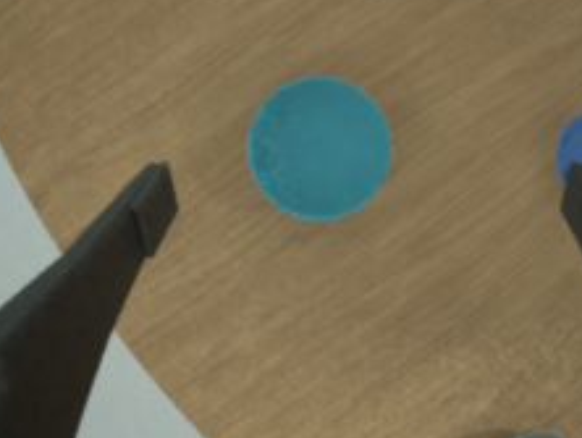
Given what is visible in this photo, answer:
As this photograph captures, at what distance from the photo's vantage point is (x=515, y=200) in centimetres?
38.6

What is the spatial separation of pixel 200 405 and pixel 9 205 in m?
0.976

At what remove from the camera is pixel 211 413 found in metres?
0.401

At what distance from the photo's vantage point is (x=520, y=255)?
390 mm

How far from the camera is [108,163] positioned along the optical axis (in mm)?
382

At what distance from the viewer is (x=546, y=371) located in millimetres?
400

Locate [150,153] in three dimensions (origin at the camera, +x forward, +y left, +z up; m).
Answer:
(0.382, 0.112, 0.049)

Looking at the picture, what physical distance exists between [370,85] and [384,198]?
0.090 meters

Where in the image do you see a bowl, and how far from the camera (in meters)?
[318,148], 0.378 meters

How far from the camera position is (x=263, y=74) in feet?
1.235

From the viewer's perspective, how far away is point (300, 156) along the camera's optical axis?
1.241 feet

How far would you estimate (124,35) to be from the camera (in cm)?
37.3

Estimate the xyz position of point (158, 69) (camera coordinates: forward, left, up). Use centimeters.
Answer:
(37.6, 10.9, 11.6)
